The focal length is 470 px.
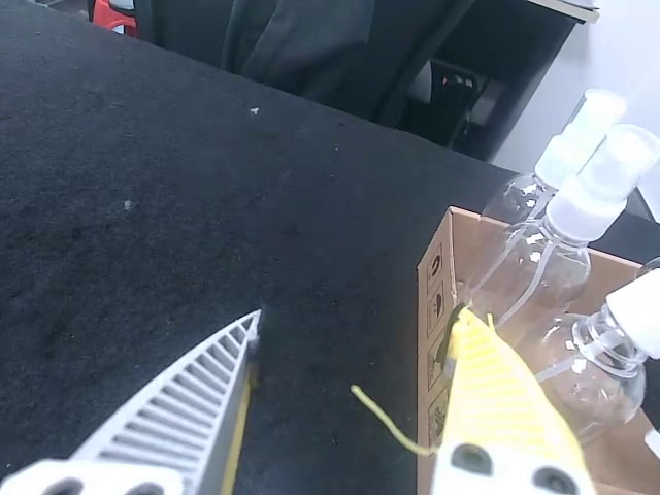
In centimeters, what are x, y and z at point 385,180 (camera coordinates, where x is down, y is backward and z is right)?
(-5.0, -38.0, 5.4)

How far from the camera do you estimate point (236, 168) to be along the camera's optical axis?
0.348 metres

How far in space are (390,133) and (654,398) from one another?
284mm

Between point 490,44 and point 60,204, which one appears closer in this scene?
point 60,204

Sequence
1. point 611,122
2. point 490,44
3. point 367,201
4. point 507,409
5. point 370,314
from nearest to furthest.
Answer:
point 507,409 < point 611,122 < point 370,314 < point 367,201 < point 490,44

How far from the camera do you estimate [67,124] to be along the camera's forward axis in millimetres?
341

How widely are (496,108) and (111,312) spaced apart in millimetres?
1708

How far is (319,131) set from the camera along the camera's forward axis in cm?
41.3

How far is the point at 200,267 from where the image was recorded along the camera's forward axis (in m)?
0.273

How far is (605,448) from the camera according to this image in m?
0.247

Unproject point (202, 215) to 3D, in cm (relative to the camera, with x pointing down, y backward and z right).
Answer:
(-1.8, -30.5, -7.6)

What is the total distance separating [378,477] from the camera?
0.210 meters

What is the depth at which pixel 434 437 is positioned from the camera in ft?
0.700

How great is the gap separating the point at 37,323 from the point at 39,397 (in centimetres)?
4.0

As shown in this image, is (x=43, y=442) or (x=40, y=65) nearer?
(x=43, y=442)

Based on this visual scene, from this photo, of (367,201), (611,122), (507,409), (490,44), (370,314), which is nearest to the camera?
(507,409)

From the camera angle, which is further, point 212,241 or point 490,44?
point 490,44

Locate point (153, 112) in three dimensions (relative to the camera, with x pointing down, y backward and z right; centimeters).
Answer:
(-10.4, -37.7, -13.3)

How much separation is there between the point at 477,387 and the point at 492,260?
14.0 cm

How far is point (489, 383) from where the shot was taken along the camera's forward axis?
100 millimetres

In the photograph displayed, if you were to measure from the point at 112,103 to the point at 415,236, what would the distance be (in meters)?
0.257

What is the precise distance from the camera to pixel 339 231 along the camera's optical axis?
32.4 centimetres

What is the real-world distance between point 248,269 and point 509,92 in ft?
5.342
